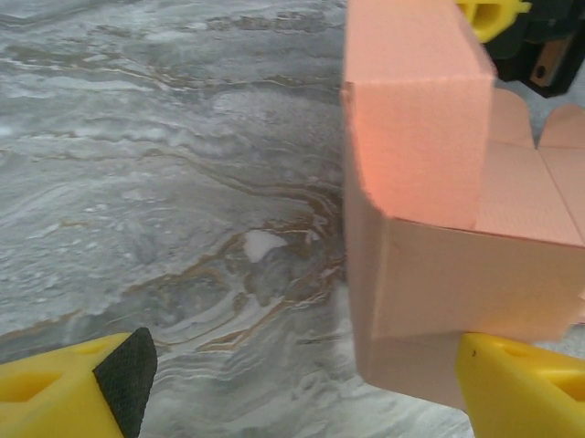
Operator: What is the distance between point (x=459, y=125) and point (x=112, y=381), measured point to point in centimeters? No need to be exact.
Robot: approx. 11 cm
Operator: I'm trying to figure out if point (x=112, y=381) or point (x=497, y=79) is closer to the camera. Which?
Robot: point (x=112, y=381)
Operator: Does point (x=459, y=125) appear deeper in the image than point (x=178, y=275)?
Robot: nope
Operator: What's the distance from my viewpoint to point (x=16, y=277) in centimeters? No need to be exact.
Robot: approx. 16 cm
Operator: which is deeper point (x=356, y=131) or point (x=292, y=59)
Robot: point (x=292, y=59)
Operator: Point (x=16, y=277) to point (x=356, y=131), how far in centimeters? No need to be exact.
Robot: approx. 16 cm
